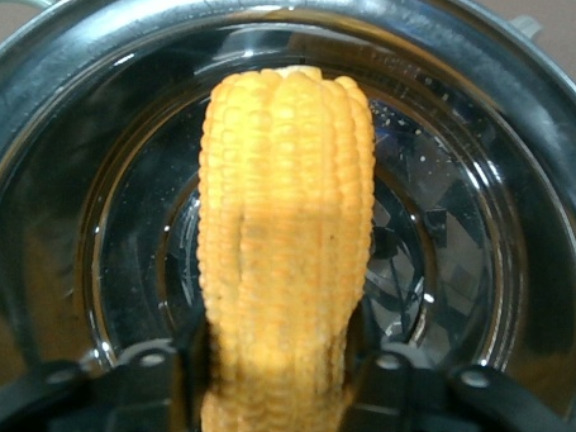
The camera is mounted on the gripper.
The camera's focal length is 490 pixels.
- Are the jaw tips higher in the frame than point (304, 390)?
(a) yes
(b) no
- a
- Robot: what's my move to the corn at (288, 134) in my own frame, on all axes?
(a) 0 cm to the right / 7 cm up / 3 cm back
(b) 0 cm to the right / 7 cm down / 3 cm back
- a
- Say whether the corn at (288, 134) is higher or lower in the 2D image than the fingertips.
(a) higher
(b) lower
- a
